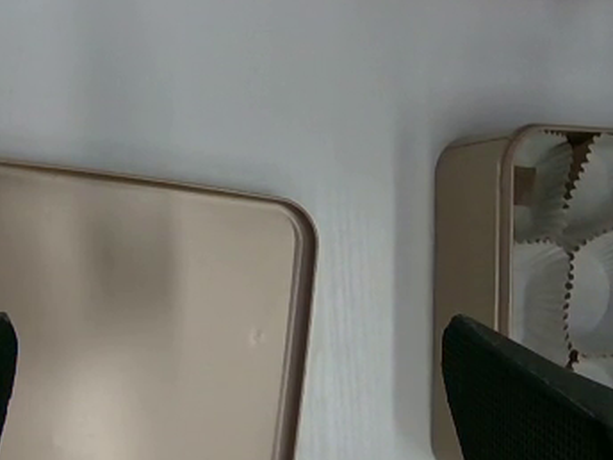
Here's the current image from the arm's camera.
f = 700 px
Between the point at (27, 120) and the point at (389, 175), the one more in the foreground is the point at (27, 120).
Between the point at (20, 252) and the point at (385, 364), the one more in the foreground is the point at (20, 252).
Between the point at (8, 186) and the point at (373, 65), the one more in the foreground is the point at (8, 186).
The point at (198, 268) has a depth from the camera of 32.8 centimeters.
